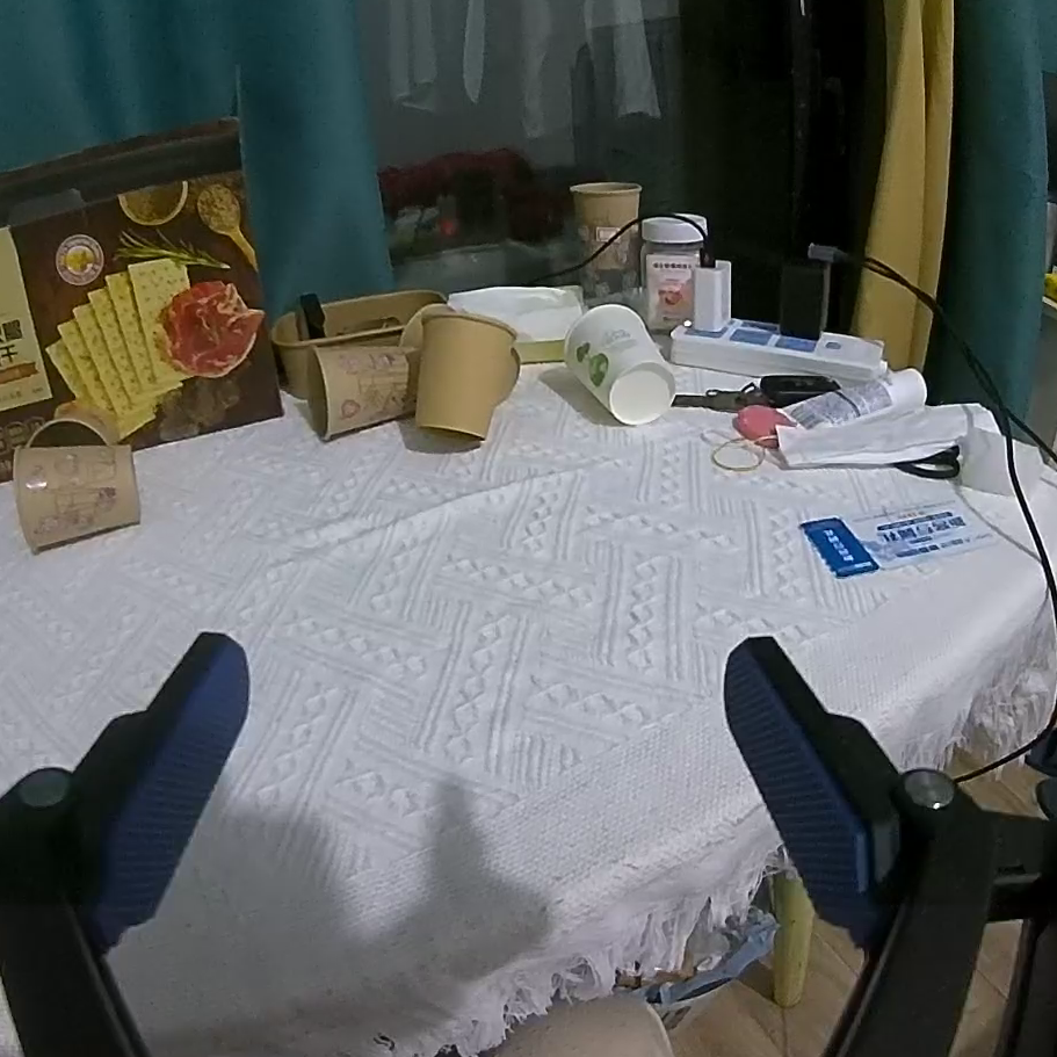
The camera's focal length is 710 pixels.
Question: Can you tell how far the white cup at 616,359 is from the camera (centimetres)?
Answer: 51.5 cm.

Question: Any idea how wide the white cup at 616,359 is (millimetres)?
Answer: 61 mm.

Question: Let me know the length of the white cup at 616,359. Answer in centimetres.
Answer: 9.9 cm.

